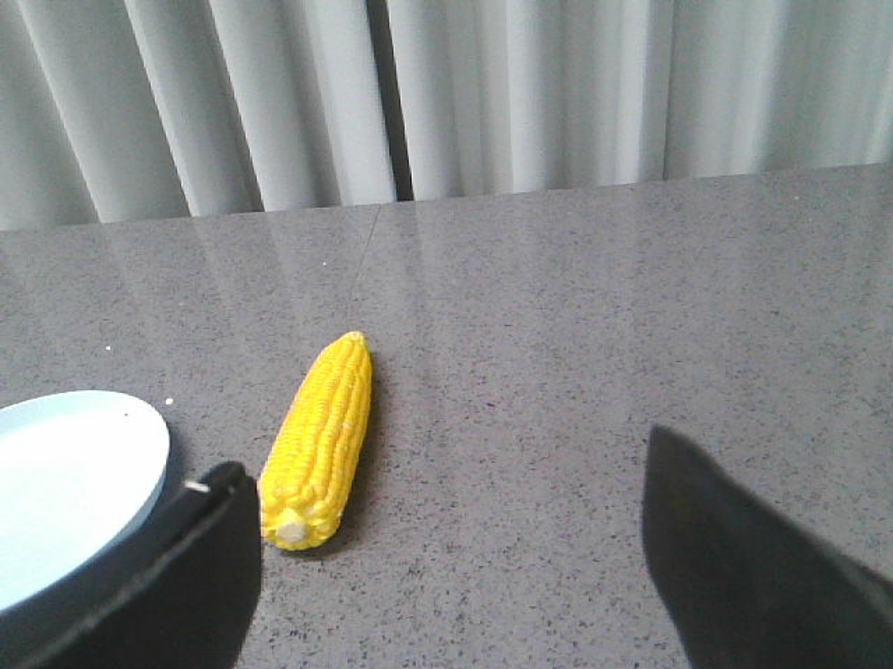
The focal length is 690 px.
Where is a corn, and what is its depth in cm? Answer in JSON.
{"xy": [304, 481], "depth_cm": 35.0}
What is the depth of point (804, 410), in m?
0.422
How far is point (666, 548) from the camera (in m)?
0.108
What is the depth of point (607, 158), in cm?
73.8
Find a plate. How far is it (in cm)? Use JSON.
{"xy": [85, 452], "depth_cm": 45.0}
